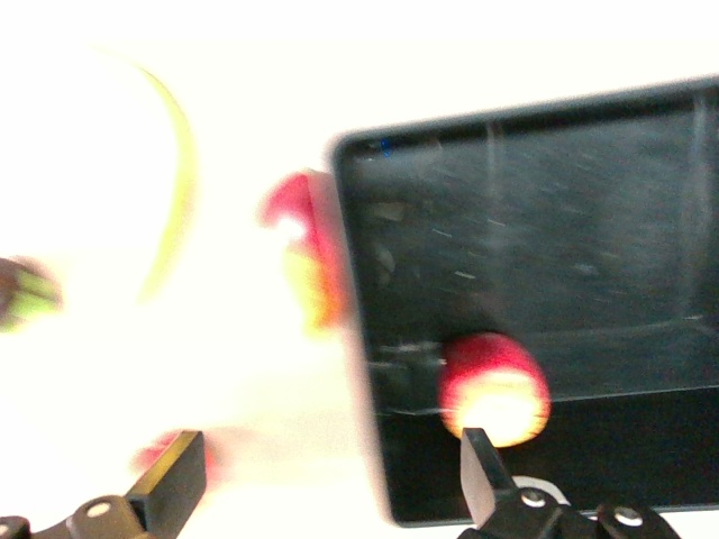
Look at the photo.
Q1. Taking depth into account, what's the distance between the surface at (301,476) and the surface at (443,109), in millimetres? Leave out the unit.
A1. 329

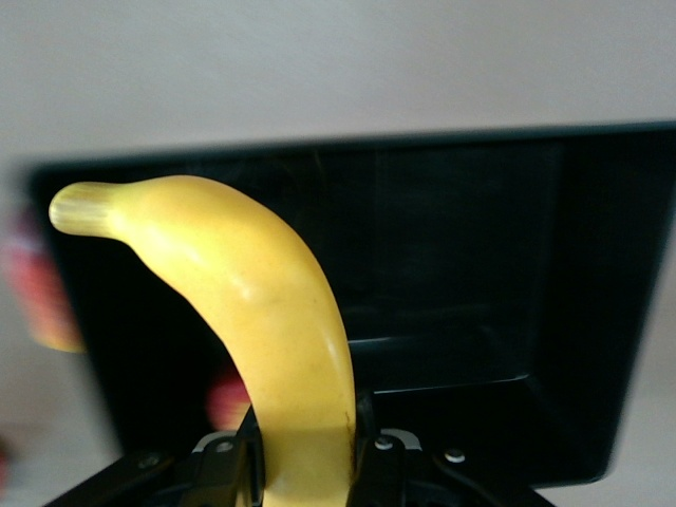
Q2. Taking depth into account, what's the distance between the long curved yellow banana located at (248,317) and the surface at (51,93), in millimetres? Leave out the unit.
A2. 247

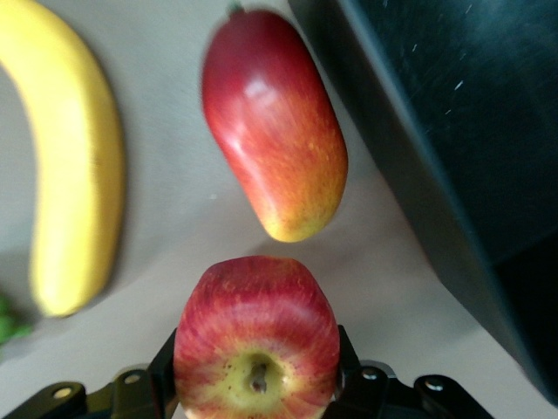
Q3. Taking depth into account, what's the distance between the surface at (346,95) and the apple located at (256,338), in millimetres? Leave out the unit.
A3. 134

